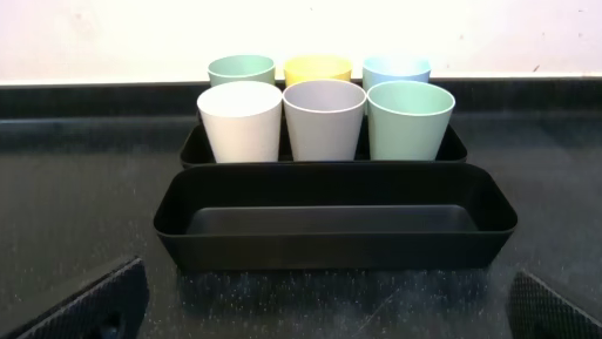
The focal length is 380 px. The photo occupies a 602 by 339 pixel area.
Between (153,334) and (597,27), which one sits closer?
(153,334)

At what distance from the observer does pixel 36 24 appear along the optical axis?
0.481 metres

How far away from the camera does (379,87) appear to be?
1.222 ft

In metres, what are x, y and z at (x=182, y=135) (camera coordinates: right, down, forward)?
(-0.148, -0.043, 0.479)

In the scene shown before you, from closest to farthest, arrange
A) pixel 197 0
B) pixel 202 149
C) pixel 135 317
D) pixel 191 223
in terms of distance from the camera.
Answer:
pixel 135 317 → pixel 191 223 → pixel 202 149 → pixel 197 0

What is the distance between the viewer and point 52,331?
6.8 centimetres

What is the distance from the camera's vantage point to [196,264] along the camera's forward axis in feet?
0.943

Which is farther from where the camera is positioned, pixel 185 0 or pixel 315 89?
pixel 185 0

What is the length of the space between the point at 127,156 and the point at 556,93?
0.560 metres

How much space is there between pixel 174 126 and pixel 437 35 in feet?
1.179

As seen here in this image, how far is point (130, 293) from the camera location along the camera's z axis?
0.089 metres

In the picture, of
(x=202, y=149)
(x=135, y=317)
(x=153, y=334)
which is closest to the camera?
(x=135, y=317)

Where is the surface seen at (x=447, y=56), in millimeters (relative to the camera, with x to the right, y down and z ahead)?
(194, -149, 495)

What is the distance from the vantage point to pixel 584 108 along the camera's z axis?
51.7cm

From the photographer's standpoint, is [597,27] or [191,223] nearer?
[191,223]

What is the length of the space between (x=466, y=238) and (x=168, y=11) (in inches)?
16.75

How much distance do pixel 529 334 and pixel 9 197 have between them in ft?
1.474

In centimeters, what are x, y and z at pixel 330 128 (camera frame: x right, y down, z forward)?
(2.6, -3.7, 33.8)

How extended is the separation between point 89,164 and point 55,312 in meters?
0.404

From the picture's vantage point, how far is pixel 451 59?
0.496 meters

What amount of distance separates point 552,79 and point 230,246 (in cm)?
48.2

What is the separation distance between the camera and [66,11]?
1.549 ft

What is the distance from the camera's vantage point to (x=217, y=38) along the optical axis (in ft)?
1.602
